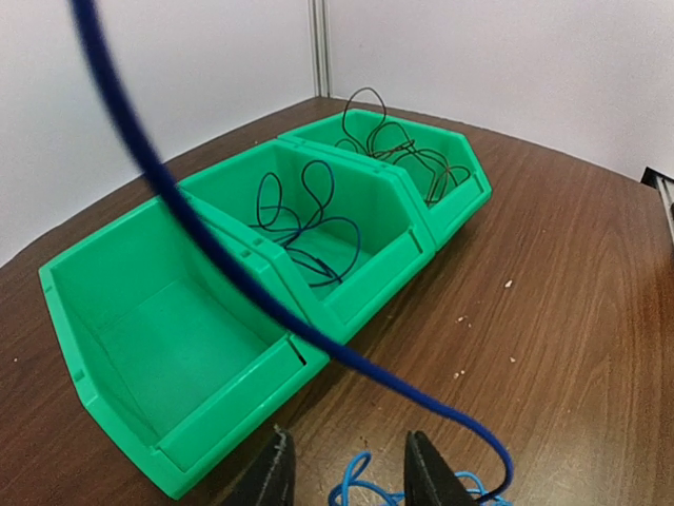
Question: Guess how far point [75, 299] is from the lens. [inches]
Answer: That's 8.4 in.

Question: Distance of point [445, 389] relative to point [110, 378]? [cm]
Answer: Just about 21.1 cm.

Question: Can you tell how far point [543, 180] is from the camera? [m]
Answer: Looks like 0.412 m.

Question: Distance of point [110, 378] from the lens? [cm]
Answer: It's about 17.7 cm away.

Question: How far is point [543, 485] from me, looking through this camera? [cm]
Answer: The camera is 15.3 cm from point [543, 485].

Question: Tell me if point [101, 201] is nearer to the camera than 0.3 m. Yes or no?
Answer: no

